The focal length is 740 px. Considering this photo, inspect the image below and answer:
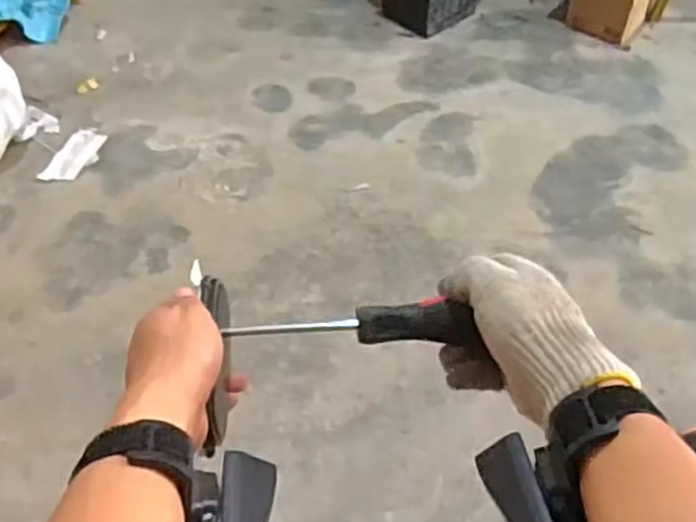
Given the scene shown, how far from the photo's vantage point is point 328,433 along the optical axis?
1103 millimetres

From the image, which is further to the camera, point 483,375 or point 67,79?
point 67,79

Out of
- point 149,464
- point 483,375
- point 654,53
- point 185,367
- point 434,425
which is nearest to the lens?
point 149,464

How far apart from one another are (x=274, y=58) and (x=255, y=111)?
221 millimetres

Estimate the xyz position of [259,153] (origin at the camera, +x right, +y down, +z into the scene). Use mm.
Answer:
(-184, -223, 1534)

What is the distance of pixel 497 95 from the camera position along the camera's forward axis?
1.663 metres

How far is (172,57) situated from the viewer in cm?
180.4

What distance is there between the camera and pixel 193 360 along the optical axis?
16.72 inches

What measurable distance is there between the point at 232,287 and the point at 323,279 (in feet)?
0.516

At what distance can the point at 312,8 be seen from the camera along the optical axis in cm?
194.7

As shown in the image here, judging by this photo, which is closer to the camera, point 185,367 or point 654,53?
point 185,367

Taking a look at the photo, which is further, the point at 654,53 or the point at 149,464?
the point at 654,53

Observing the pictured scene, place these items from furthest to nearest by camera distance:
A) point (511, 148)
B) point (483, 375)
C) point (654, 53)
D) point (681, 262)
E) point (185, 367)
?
1. point (654, 53)
2. point (511, 148)
3. point (681, 262)
4. point (483, 375)
5. point (185, 367)

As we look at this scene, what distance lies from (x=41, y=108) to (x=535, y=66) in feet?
3.720

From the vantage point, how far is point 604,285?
4.337 feet

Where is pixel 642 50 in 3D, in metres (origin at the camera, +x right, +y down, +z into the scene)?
(0.730, -0.523, 1.816)

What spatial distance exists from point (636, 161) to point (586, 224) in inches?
8.45

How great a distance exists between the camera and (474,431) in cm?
106.4

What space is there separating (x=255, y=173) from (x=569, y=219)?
62.4 cm

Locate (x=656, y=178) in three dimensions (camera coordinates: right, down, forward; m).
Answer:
(0.628, -0.168, 1.484)

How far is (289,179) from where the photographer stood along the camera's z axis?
148.8cm

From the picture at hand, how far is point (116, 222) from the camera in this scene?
140.7 centimetres

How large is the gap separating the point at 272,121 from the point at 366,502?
88.4cm
